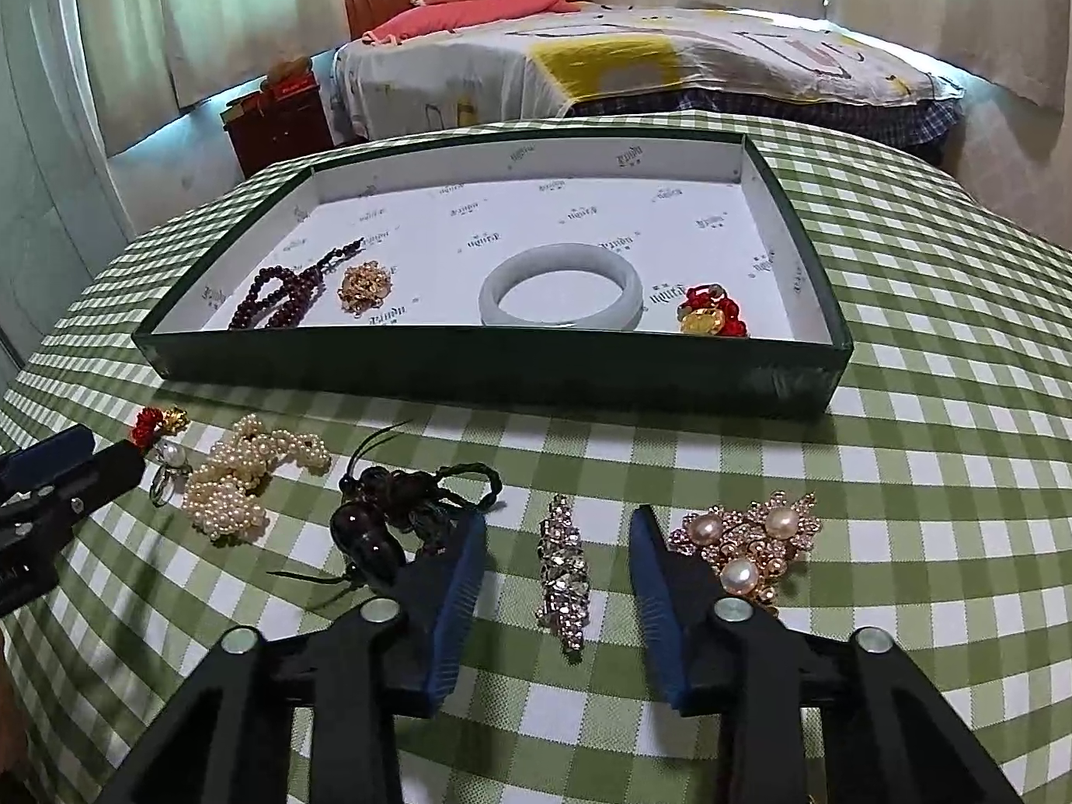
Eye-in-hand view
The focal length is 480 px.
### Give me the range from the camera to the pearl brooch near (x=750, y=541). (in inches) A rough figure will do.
~4in

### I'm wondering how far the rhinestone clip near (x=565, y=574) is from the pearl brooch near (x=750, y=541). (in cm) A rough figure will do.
~5cm

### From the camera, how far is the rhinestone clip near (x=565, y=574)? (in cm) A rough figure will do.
~12cm

